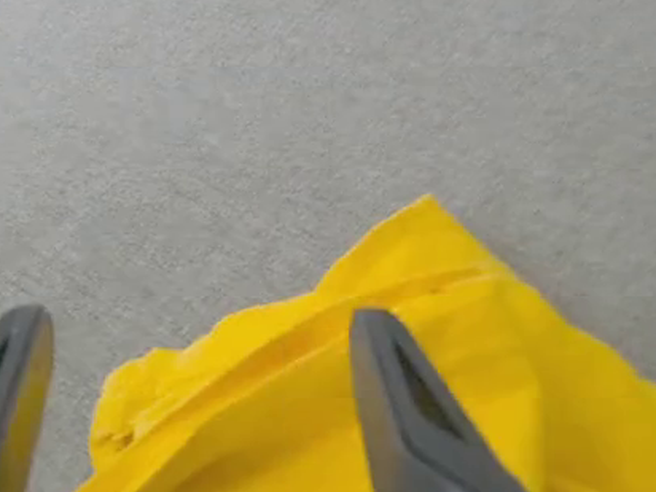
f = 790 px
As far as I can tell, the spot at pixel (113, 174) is 284 mm from the camera.
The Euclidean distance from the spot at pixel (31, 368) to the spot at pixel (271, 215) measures 165 mm.
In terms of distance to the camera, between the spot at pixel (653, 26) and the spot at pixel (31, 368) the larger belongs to the spot at pixel (653, 26).
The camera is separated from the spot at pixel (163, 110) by 300 mm.
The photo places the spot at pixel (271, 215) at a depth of 253 mm.
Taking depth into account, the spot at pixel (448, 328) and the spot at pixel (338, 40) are 144 mm apart.
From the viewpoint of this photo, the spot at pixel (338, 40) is 302 mm away.
